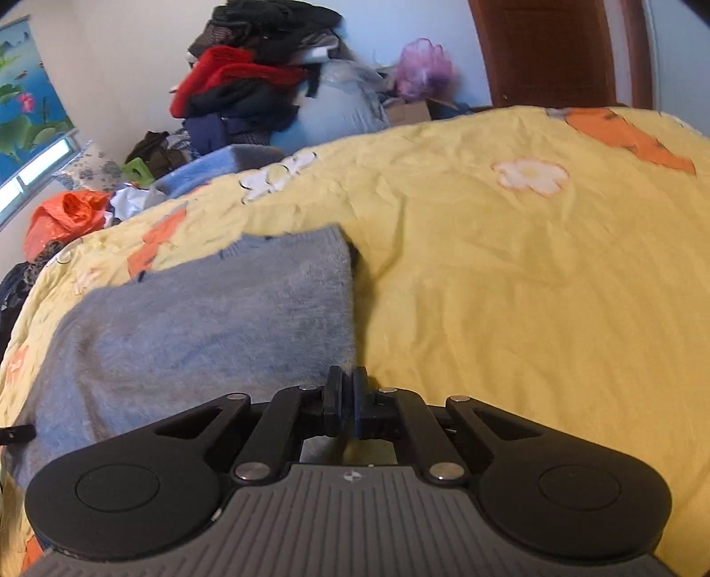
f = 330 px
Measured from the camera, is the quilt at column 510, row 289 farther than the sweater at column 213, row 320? No
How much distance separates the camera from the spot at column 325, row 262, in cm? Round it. 19 centimetres
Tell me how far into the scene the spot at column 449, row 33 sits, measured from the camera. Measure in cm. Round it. 137 centimetres
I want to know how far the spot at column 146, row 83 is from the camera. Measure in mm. 1751 millimetres
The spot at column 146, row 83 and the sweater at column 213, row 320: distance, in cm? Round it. 269 centimetres
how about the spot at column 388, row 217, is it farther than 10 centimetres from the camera Yes
